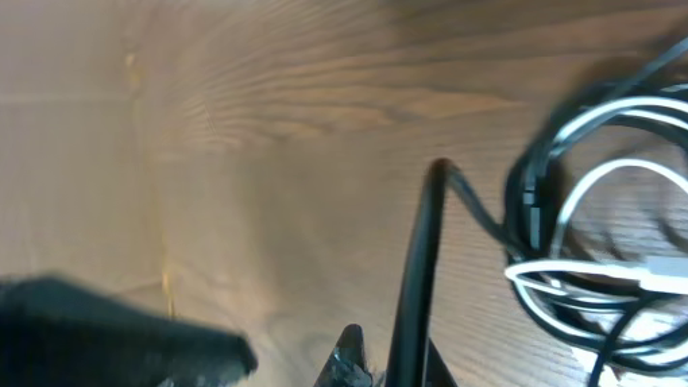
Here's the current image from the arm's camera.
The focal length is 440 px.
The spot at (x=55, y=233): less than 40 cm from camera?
no
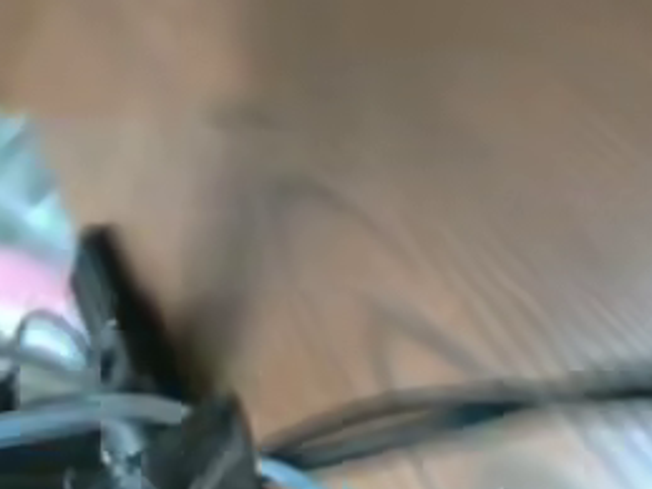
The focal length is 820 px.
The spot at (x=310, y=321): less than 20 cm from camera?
no
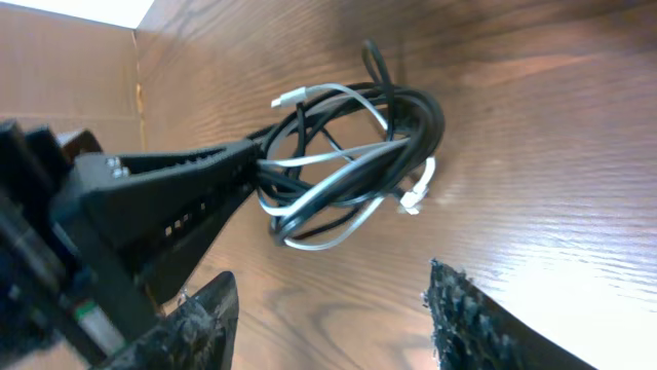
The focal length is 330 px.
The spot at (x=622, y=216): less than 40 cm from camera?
yes
